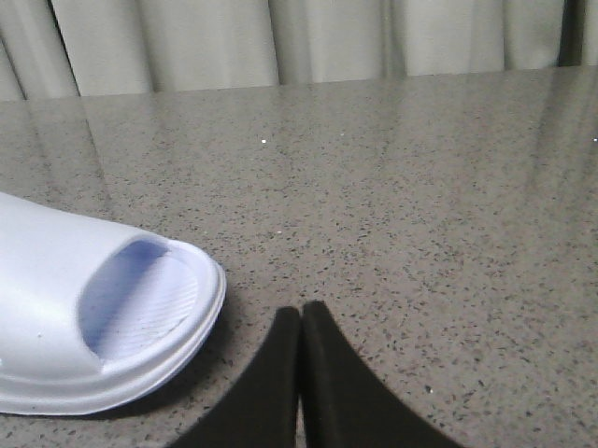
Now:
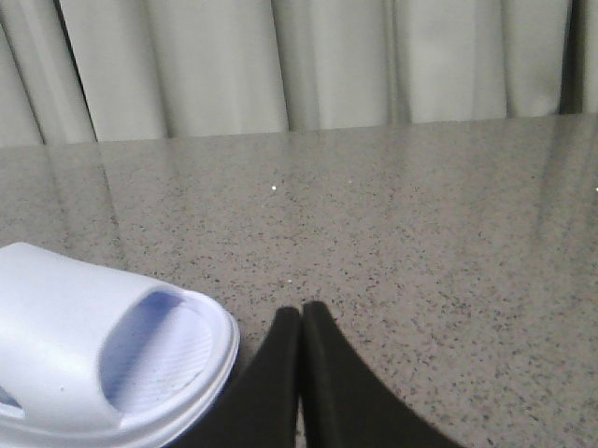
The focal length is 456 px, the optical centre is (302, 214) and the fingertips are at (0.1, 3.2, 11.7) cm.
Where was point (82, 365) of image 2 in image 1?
[60, 313]
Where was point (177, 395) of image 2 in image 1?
[160, 341]
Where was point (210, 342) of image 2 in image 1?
[196, 290]
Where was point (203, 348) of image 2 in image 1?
[188, 296]
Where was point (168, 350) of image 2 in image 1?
[153, 299]
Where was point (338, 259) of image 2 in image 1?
[329, 210]
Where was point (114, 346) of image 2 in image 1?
[96, 296]
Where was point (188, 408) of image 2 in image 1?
[171, 354]
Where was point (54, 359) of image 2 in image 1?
[31, 308]
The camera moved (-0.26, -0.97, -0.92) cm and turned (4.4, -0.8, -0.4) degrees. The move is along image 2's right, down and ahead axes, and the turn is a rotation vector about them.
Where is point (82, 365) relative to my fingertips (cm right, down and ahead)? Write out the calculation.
Same point in image 1: (60, 313)
Lens distortion: small
Without the rotation = (60, 313) rotated by (-4.4, 0.8, 0.4) degrees = (63, 348)
Parallax in x = 63 - 82 = -19 px
Pixels from centre = 63 - 302 = -239 px
Depth = (focal length · move right - pixels from centre · move ahead) / parallax = (456 · (-0.26) - (-239) · (-0.92)) / (-19) = (-118.56 - 219.88) / (-19) = -338.44 / (-19) = 17.8 cm
Right of the camera = (x - centre x) · depth / focal length = (82 - 302) · 17.8 / 456 = -8.6 cm
Down from the camera = (y - centre y) · depth / focal length = (365 - 214) · 17.8 / 456 = 5.9 cm
From the fingertips = (right, down, depth) - fingertips = (-8.6, 5.9, 17.8) - (0.1, 3.2, 11.7) = (-8.7, 2.7, 6.1) cm
Would closing now pinch that exact spot? no
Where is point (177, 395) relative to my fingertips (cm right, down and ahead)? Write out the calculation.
Same point in image 1: (160, 341)
Lens distortion: small
Without the rotation = (160, 341) rotated by (-4.4, 0.8, 0.4) degrees = (163, 378)
Parallax in y = 378 - 395 = -17 px
Pixels from centre = 378 - 214 = 164 px
Depth = (focal length · move down - pixels from centre · move ahead) / parallax = (456 · (-0.97) - 164 · (-0.92)) / (-17) = (-442.32 - (-150.88)) / (-17) = -291.44 / (-17) = 17.1 cm
Right of the camera = (x - centre x) · depth / focal length = (177 - 302) · 17.1 / 456 = -4.7 cm
Down from the camera = (y - centre y) · depth / focal length = (395 - 214) · 17.1 / 456 = 6.8 cm
From the fingertips = (right, down, depth) - fingertips = (-4.7, 6.8, 17.1) - (0.1, 3.2, 11.7) = (-4.8, 3.6, 5.4) cm
Would closing now pinch that exact spot? no
